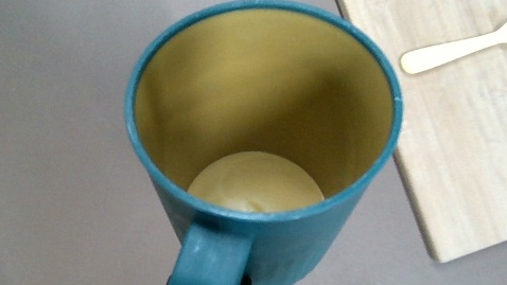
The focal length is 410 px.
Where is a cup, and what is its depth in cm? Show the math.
Position in the image: (280, 78)
Opposite edges: (241, 1), (298, 280)
Apparent size = √((298 − 241)² + (280 − 1)²) = 285 px
Real size ≈ 10.6 cm
Depth = focal length × real size ÷ apparent size = 410 × 10.6 ÷ 285 = 15.2 cm
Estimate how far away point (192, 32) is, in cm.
13.9
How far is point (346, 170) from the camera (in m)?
0.165
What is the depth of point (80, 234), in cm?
41.7
